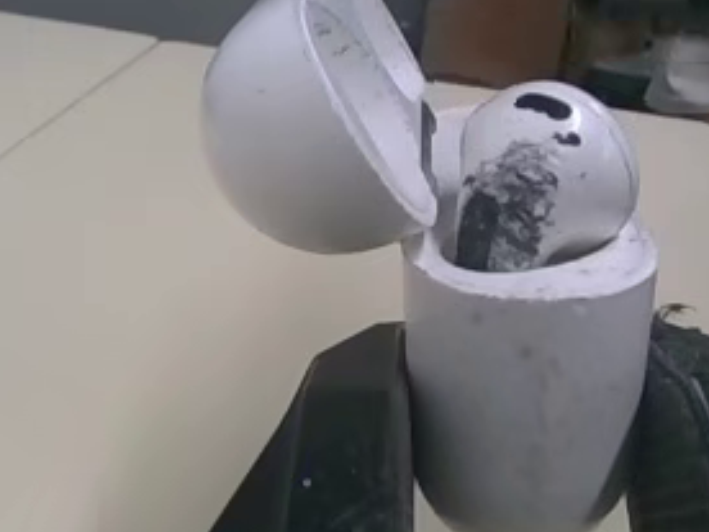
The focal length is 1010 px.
- Distance of the case at pixel (525, 425) from the lens?
1) 5.4 inches
2) 3.1 inches
- 2
- Less than 2 inches between the lens and the point at (394, 217)?
1) No
2) Yes
- 1
- I want to know how far the point at (448, 196) is from the camera.
1) 6.7 inches
2) 2.2 inches
3) 4.6 inches
4) 3.2 inches
- 4
